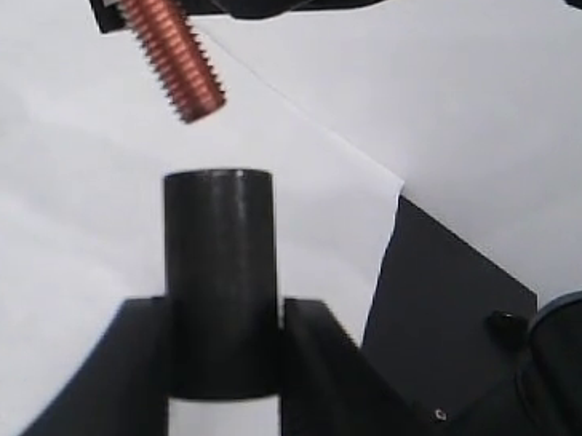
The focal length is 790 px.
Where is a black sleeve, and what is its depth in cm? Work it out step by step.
Pixel: (218, 262)
Endpoints: (219, 170), (223, 400)
Size in the image = sqrt((223 - 219)^2 + (400 - 170)^2) = 230 px
Actual size: about 3.4 cm
Depth = focal length * actual size / size in the image = 790 * 3.4 / 230 = 11.7 cm
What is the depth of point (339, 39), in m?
0.769
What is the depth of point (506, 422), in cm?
45.8
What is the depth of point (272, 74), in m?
0.811
